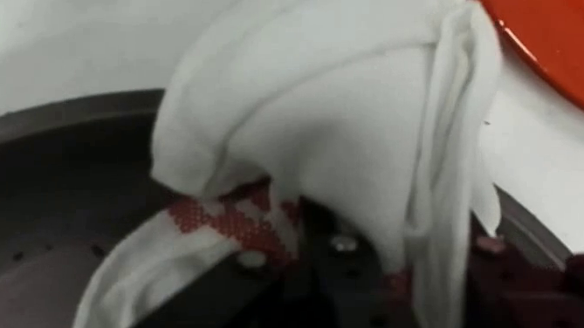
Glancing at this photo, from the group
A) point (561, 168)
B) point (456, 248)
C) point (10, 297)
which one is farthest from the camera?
point (561, 168)

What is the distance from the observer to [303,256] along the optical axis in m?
0.130

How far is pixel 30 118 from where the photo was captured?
0.519 ft

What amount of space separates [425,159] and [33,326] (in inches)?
5.69

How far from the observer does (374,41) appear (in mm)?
138

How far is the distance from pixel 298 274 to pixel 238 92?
42mm

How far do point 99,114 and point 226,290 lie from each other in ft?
0.237

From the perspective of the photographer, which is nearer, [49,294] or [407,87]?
[407,87]

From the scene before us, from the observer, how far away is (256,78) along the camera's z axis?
0.140 m

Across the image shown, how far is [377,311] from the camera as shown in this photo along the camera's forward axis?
4.00 inches

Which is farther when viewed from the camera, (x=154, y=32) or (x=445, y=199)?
(x=154, y=32)

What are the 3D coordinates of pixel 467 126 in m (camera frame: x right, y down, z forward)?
(0.036, -0.008, 0.136)

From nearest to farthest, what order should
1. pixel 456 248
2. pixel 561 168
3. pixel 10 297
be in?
pixel 456 248 → pixel 10 297 → pixel 561 168

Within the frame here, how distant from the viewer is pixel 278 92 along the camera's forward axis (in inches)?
5.50

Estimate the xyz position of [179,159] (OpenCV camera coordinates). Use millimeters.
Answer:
(-26, -1, 148)

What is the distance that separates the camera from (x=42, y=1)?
20.8 centimetres

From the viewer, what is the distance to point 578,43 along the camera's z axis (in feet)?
0.788

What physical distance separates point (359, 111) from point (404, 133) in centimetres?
1.0

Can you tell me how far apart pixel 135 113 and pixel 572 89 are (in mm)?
158

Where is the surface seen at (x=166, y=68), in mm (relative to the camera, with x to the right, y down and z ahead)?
(-44, -33, 219)

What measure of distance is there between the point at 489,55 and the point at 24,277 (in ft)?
0.518

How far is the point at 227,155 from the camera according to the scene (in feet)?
0.480
